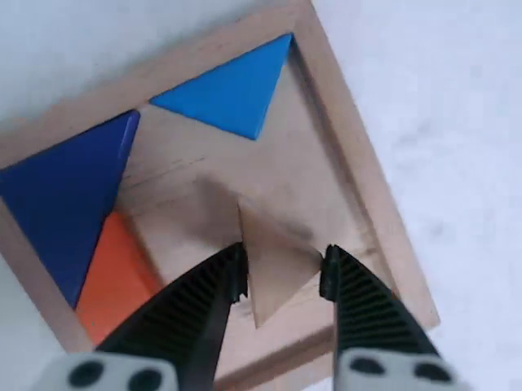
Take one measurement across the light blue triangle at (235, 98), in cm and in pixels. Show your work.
Real span ≈ 2.8 cm
Opposite edges: (219, 66), (255, 139)
Span in the image = √((255 − 219)² + (139 − 66)²) = 81 px
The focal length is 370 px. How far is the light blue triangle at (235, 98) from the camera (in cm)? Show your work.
Distance = focal length × real span ÷ span in the image = 370 × 2.8 ÷ 81 = 12.8 cm
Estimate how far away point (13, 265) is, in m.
0.13
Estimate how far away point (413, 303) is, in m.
0.16
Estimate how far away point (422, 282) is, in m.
0.16
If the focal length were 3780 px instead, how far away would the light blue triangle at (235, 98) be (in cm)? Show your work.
Distance = focal length × real span ÷ span in the image = 3780 × 2.8 ÷ 81 = 130.7 cm
